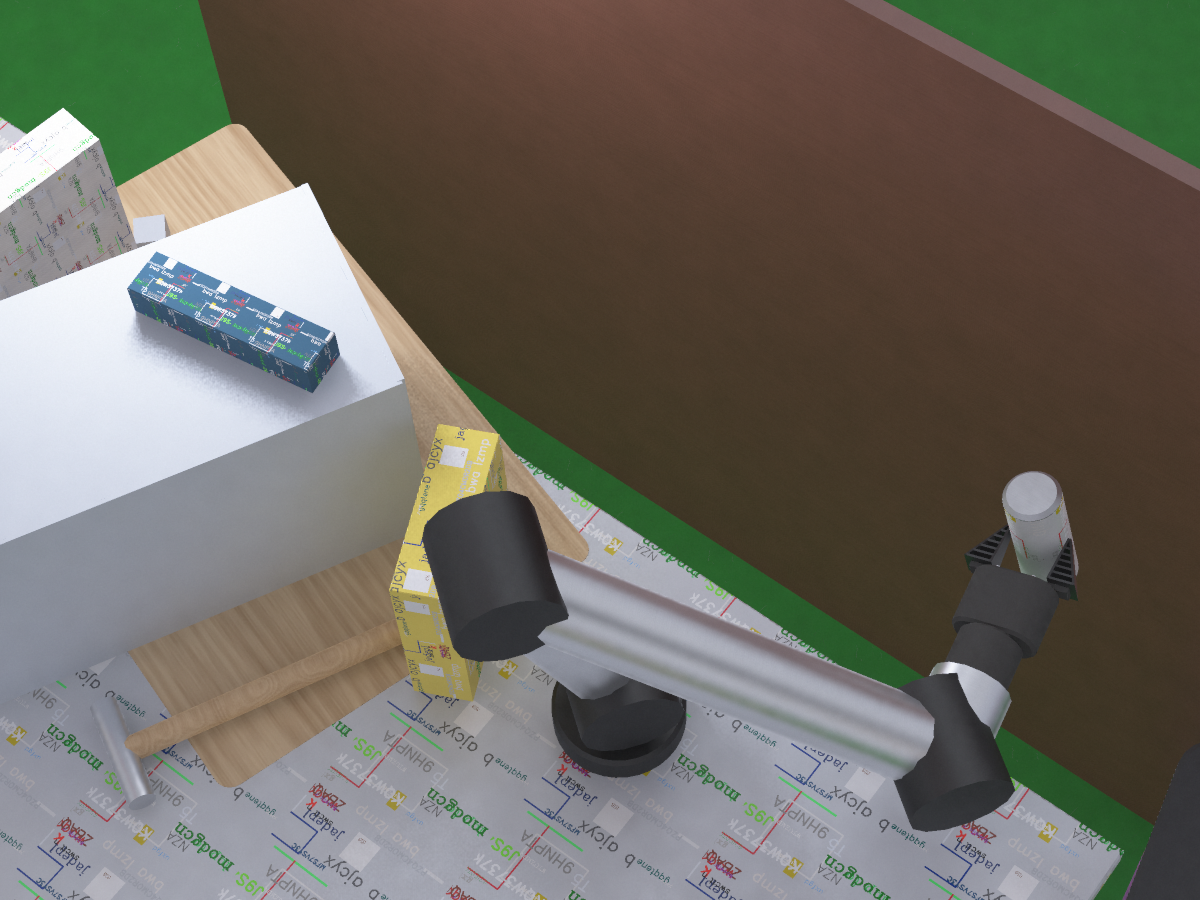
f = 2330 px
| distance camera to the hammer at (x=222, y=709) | 2.2 m |
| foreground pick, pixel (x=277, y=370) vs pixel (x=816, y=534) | pixel (x=277, y=370) |
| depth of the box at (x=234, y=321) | 2.1 m |
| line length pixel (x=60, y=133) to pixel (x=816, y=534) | 1.1 m |
